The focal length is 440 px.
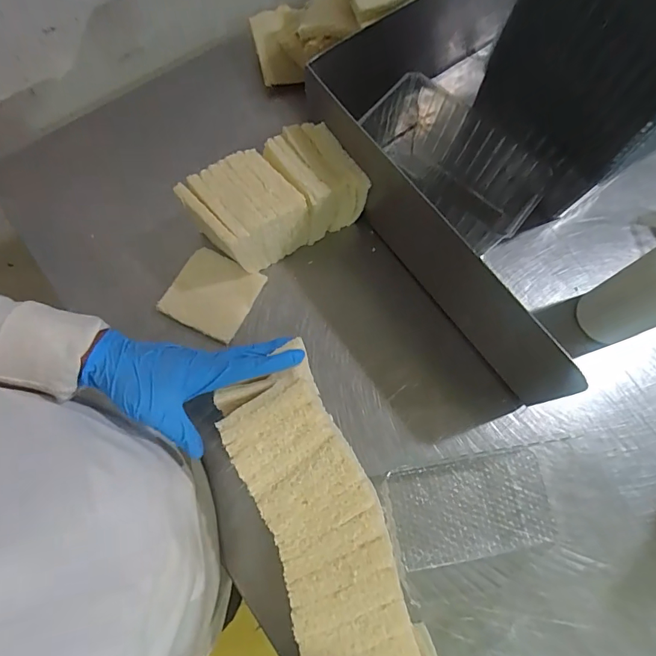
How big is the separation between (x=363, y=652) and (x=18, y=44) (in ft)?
2.771

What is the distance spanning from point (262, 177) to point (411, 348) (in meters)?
0.258

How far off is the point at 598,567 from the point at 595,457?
0.111 meters

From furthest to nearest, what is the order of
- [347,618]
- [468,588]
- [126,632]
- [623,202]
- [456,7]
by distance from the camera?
[623,202]
[456,7]
[468,588]
[347,618]
[126,632]

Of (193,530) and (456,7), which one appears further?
(456,7)

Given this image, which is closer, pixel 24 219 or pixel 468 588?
pixel 468 588

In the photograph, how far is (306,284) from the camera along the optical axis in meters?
0.546

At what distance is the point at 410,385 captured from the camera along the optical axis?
516 mm

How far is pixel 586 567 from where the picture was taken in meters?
0.460

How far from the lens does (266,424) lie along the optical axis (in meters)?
0.404

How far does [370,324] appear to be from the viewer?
0.539 metres

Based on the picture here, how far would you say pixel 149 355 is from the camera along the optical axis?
40.2cm

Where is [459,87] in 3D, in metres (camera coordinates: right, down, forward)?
(0.187, -0.342, 0.633)

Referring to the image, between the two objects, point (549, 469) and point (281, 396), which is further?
point (549, 469)

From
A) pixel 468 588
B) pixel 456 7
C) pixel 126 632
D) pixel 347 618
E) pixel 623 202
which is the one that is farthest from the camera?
pixel 623 202

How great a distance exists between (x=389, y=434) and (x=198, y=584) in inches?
9.27

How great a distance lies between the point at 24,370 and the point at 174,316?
0.580 ft

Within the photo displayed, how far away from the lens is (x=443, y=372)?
0.524 m

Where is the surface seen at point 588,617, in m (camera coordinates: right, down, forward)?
(0.264, 0.292, 0.450)

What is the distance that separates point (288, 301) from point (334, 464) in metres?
0.220

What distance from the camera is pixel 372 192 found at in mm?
583

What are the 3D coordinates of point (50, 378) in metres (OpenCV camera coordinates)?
(-0.225, 0.041, 0.362)

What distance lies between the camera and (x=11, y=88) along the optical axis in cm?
66.0
